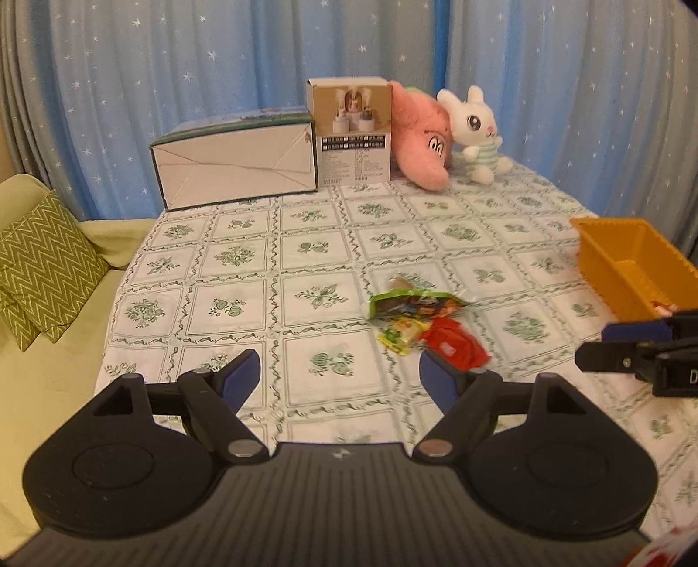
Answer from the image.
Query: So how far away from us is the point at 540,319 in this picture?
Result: The point at 540,319 sits about 30.5 centimetres away.
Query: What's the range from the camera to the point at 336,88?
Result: 46.0 centimetres.
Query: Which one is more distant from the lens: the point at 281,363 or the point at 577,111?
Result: It would be the point at 577,111.
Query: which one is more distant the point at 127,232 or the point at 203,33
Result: Farther: the point at 127,232
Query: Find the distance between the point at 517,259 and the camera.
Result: Roughly 38.7 centimetres.
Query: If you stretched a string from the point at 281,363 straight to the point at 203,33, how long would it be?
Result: About 83.1 centimetres.
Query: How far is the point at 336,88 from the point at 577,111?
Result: Roughly 74.2 centimetres.
